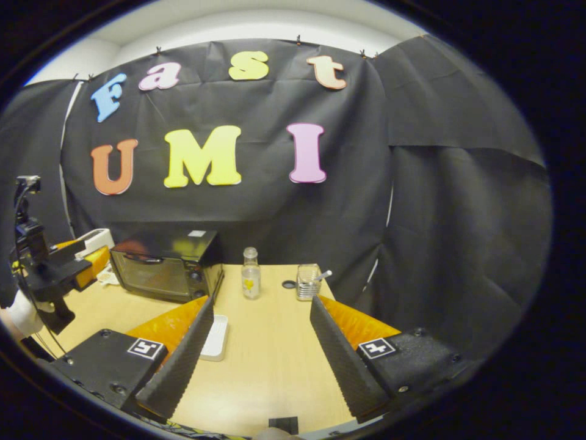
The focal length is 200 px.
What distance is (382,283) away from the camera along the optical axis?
36.60 inches

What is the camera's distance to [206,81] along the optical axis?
0.643 m

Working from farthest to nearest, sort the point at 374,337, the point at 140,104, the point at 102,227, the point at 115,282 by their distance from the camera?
the point at 102,227 > the point at 140,104 > the point at 115,282 > the point at 374,337

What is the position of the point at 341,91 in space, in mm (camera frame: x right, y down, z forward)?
(279, -715, 755)

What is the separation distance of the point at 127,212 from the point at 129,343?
97.3cm

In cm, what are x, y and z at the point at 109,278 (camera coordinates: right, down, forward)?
(-72.3, 26.9, 48.9)

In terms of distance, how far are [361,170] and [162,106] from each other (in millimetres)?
1023

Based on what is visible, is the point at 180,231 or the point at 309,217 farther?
the point at 309,217

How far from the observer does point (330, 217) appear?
89.1cm

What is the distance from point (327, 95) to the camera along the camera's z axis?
0.756 m

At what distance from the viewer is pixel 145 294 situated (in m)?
0.470

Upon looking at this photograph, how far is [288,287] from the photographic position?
2.093 feet

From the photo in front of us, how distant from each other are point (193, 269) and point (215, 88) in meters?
0.888

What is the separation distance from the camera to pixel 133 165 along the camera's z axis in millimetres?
652

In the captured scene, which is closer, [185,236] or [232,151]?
[185,236]

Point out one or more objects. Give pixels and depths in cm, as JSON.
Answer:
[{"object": "white rectangular dish", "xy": [216, 338], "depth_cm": 36.6}, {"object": "oven", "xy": [166, 269], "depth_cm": 44.5}]

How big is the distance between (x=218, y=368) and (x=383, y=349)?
1.391 feet

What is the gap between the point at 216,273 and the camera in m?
0.573
